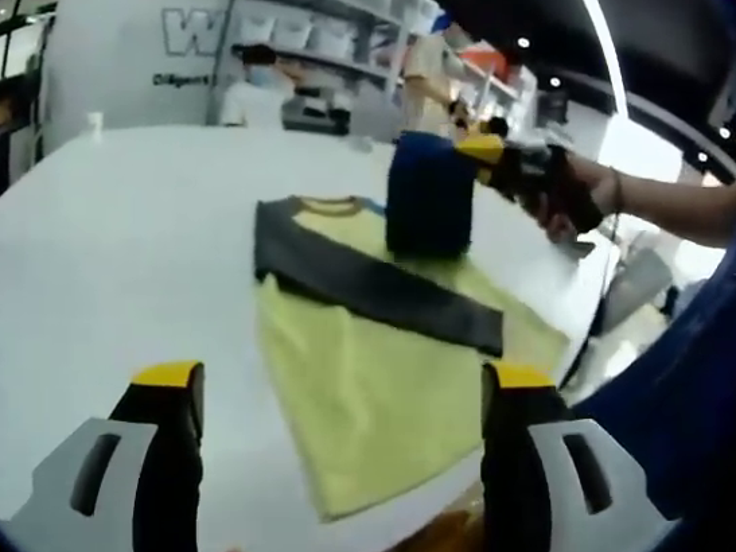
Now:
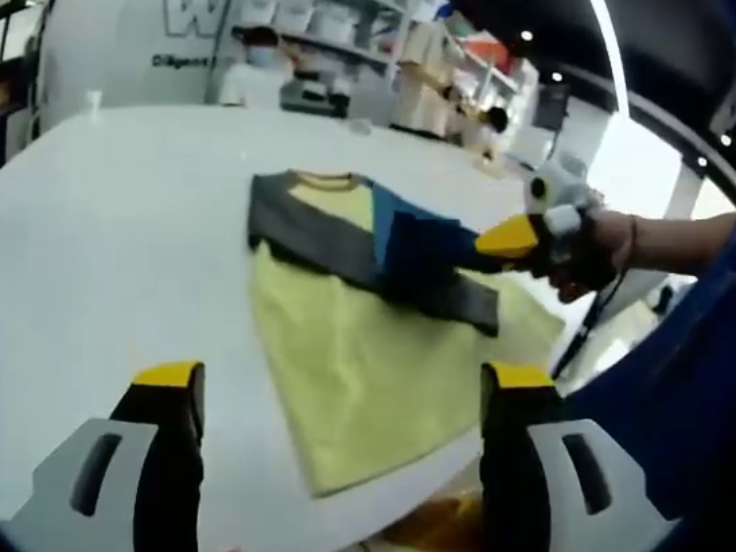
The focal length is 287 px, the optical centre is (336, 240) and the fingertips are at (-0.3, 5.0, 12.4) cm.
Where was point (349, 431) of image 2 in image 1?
[357, 458]
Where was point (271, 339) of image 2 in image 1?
[279, 372]
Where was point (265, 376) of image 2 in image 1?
[275, 407]
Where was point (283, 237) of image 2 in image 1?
[289, 268]
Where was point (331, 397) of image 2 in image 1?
[339, 426]
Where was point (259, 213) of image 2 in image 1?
[264, 243]
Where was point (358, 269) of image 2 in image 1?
[365, 298]
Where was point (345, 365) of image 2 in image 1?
[352, 395]
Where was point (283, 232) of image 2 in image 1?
[289, 263]
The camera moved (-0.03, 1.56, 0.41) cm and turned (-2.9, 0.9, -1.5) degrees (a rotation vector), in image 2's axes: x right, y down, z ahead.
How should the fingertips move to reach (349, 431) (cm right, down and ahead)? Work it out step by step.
Match in image 1: (357, 458)
Lens distortion: too large to triangulate
Estimated depth ≈ 15.0 cm
Right of the camera ≈ 0.8 cm
Down from the camera ≈ 12.0 cm
From the fingertips = (right, down, depth) - fingertips = (0.8, 12.0, 15.0) - (-0.3, 5.0, 12.4) = (1.1, 7.0, 2.6) cm
If I closed now, would that point be between the fingertips? no
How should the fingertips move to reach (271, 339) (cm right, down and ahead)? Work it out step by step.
Match in image 1: (279, 372)
Lens distortion: too large to triangulate
Estimated depth ≈ 19.8 cm
Right of the camera ≈ -4.8 cm
Down from the camera ≈ 7.3 cm
From the fingertips = (right, down, depth) - fingertips = (-4.8, 7.3, 19.8) - (-0.3, 5.0, 12.4) = (-4.5, 2.3, 7.4) cm
If I closed now, would that point be between the fingertips? no
